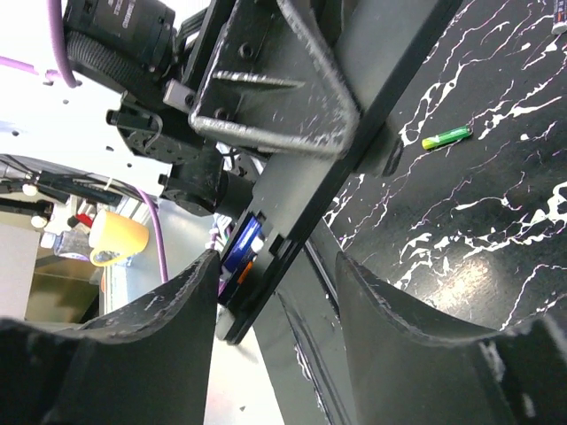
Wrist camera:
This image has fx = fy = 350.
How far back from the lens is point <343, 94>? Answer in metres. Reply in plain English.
Point <343, 94> has a depth from the camera of 0.10 m.
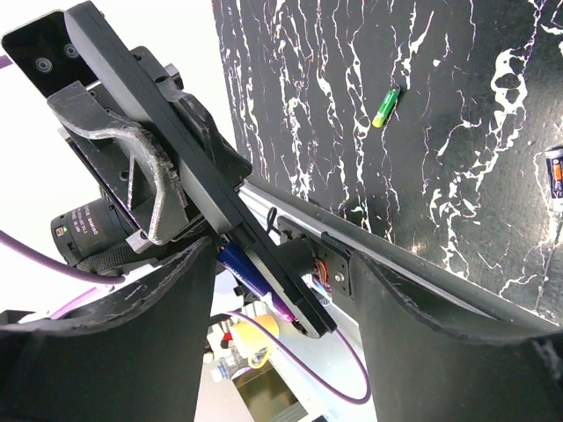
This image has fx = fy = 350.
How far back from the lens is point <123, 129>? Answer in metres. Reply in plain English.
Point <123, 129> has a depth from the camera of 0.12 m.
